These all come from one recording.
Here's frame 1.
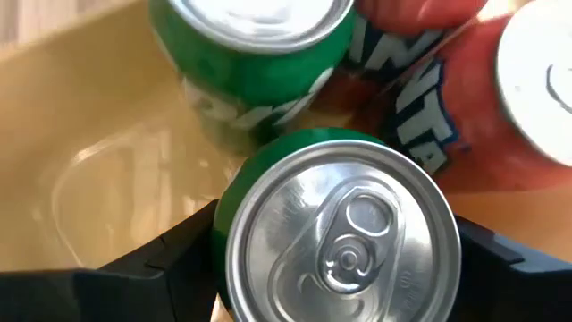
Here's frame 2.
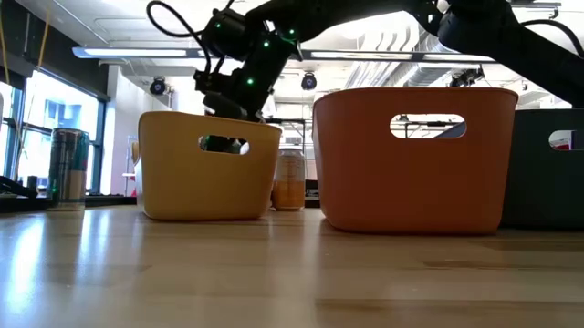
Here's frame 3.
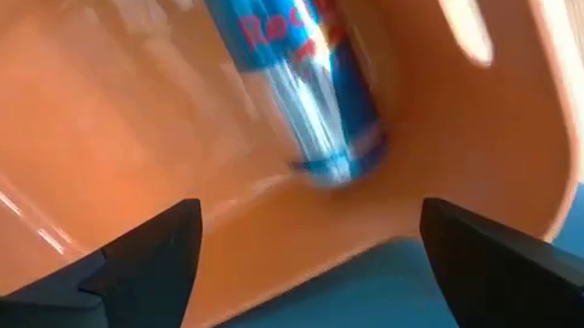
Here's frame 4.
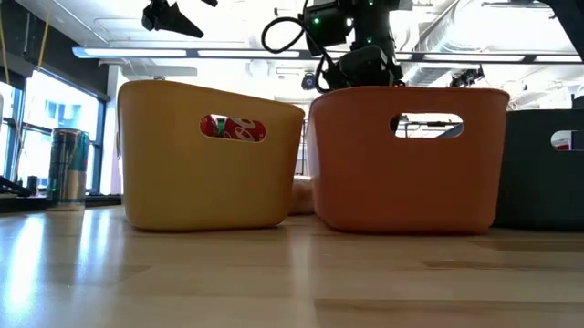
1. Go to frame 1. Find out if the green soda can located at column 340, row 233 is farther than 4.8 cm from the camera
Yes
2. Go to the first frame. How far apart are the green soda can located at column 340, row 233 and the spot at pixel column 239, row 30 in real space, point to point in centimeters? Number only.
5.8
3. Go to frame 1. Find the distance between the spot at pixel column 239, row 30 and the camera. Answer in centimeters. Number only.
7.6
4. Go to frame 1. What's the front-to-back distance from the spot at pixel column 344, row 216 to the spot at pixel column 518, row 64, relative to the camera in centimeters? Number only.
2.1
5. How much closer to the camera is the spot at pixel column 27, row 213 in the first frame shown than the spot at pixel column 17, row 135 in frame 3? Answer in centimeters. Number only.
6.1
